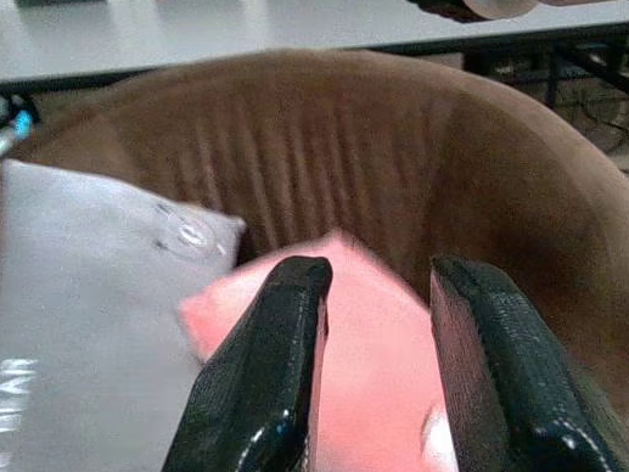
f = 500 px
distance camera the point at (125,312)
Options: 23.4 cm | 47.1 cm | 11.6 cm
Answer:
47.1 cm
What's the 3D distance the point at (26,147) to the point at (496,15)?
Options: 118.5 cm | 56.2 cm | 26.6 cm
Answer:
56.2 cm
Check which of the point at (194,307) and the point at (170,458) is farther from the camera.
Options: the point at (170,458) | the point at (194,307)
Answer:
the point at (194,307)
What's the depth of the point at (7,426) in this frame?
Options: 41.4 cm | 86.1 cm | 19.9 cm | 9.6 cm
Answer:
41.4 cm
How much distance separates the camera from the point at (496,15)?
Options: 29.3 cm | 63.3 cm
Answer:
29.3 cm
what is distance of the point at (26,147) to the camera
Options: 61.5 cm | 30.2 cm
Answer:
61.5 cm
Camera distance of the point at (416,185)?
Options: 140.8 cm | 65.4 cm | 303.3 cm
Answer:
65.4 cm
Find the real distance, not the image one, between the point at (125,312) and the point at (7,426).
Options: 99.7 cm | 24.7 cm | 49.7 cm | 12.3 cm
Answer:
12.3 cm
